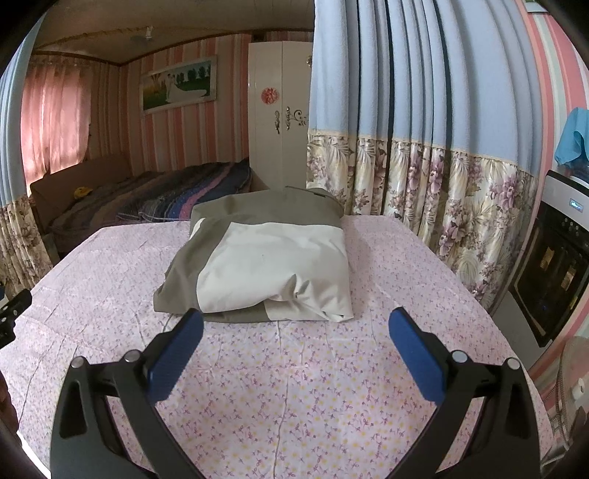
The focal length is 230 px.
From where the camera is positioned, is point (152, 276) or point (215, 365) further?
point (152, 276)

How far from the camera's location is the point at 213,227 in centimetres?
35.6

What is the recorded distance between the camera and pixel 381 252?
0.47m

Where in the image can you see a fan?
(571,387)

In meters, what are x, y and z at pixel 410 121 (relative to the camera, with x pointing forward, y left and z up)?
(0.547, -0.337, 0.355)

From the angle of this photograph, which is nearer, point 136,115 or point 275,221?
point 275,221

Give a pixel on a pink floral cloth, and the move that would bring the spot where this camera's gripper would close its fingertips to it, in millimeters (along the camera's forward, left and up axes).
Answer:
(295, 387), offset (80, 3, -121)

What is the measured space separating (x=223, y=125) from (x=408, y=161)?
125.44 inches

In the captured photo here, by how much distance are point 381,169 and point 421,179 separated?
0.452 ft

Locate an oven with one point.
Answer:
(552,273)

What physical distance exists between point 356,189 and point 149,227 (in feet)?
2.12

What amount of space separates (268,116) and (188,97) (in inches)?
59.73

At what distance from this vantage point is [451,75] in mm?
442

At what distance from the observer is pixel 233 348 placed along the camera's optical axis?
255 mm

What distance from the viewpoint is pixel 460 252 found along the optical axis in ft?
2.37

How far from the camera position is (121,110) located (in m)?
2.58

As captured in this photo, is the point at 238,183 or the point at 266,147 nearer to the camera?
the point at 238,183

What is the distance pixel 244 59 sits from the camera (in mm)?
2509

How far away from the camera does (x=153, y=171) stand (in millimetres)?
3166

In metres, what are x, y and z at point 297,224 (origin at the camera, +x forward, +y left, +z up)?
(0.401, -0.001, 0.030)
